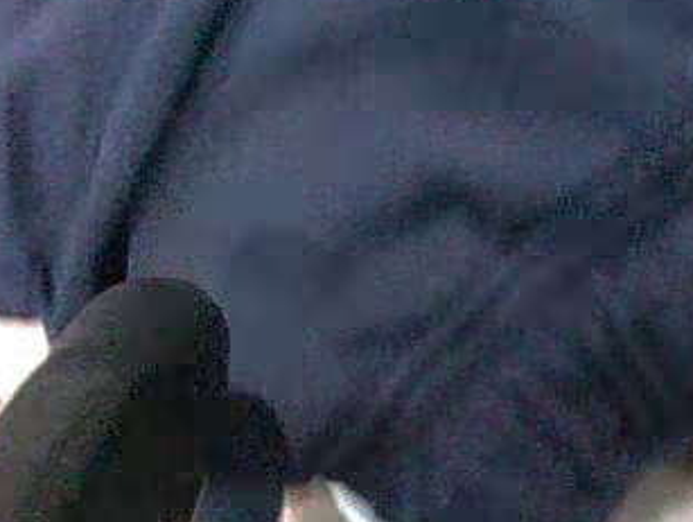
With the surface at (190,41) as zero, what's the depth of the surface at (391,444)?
-2.1cm.
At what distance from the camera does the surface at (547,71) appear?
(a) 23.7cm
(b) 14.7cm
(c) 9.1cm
(b) 14.7cm
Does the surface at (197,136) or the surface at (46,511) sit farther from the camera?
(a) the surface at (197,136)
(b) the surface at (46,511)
(a) the surface at (197,136)
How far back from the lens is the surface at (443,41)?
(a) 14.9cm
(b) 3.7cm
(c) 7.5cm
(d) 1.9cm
(a) 14.9cm
